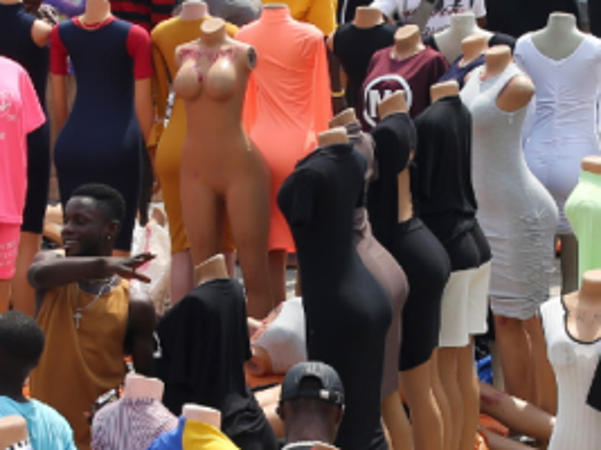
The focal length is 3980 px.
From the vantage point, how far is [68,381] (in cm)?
1333

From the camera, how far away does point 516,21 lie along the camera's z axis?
2113cm

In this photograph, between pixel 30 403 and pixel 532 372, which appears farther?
pixel 532 372

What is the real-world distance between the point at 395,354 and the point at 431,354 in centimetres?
60

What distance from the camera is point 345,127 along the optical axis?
14.0 metres

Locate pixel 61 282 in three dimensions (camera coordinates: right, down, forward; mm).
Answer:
(-799, 192, 13329)

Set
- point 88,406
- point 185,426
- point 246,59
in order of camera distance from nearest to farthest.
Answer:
1. point 185,426
2. point 88,406
3. point 246,59

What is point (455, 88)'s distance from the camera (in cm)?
1508

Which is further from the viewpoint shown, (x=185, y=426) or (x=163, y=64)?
(x=163, y=64)

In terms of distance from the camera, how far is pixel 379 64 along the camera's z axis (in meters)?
17.1

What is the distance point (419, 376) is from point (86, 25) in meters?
3.33

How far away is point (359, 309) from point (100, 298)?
0.87 m

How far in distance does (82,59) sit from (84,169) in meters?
0.49

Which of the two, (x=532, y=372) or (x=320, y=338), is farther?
(x=532, y=372)

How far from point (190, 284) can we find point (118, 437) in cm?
635

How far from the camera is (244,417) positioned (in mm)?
11998

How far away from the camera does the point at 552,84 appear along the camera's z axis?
1728 cm

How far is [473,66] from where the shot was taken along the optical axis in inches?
653

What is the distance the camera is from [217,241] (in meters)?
16.7

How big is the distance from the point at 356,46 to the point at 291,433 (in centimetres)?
793

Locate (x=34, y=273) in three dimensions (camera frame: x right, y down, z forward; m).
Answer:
(-0.89, 0.16, 13.29)

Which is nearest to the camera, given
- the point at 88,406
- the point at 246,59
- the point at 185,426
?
the point at 185,426

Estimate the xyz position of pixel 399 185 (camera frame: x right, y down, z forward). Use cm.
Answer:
(36, -14, 1442)
